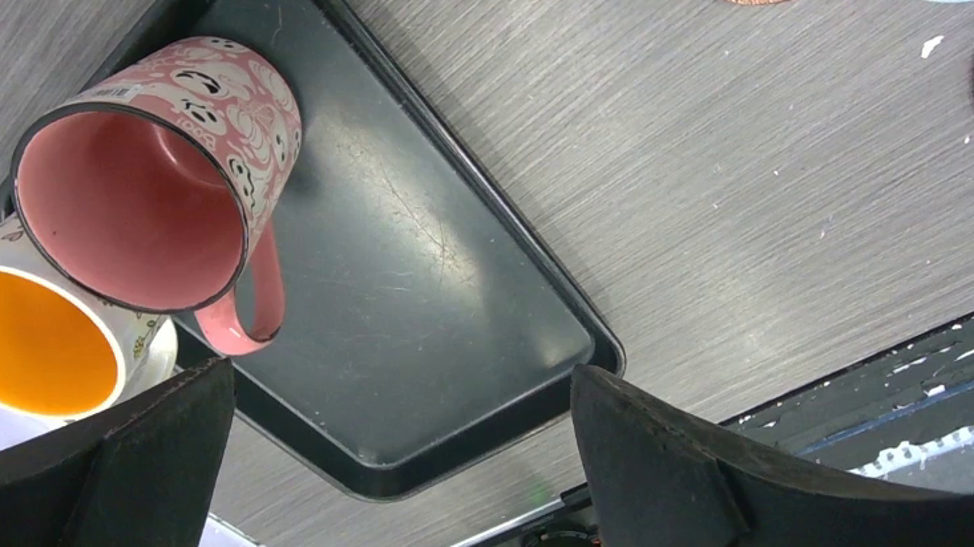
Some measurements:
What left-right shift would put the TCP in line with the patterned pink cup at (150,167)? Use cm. 13 centimeters left.
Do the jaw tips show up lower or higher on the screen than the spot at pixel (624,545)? In the picture, the jaw tips appear higher than the spot at pixel (624,545).
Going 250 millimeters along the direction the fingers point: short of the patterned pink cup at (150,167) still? no
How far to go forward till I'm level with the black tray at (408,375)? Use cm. I'd say 14 centimeters.
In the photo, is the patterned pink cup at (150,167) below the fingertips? No.
